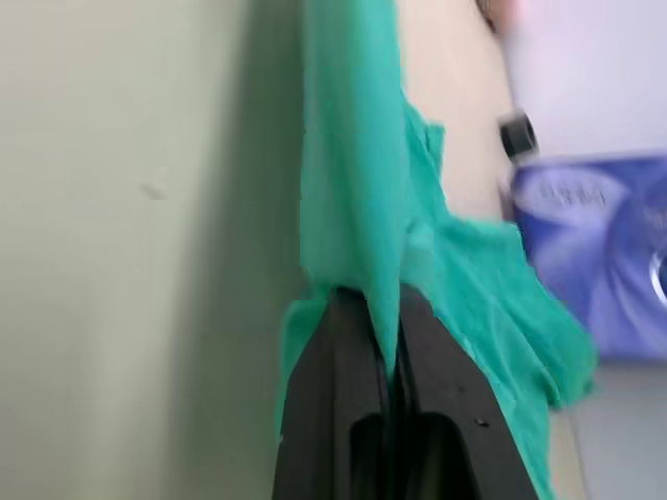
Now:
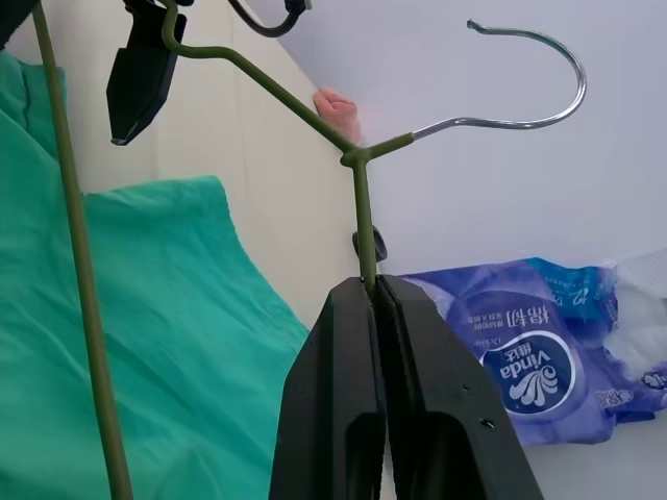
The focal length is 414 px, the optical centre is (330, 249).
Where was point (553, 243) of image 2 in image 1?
out of view
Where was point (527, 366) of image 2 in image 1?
out of view
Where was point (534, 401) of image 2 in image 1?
out of view
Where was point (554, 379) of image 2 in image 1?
out of view
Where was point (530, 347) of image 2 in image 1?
out of view
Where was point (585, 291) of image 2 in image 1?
out of view
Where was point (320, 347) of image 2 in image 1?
on the gripper
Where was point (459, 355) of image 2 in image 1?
on the gripper
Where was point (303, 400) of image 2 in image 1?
on the gripper
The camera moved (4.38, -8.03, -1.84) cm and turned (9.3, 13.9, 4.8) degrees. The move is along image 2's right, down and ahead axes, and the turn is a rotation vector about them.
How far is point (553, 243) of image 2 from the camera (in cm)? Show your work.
Match in image 1: out of view, so can't triangulate
Depth ≈ 62.5 cm
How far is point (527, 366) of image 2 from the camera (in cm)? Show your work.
Match in image 1: out of view, so can't triangulate
Depth ≈ 49.1 cm
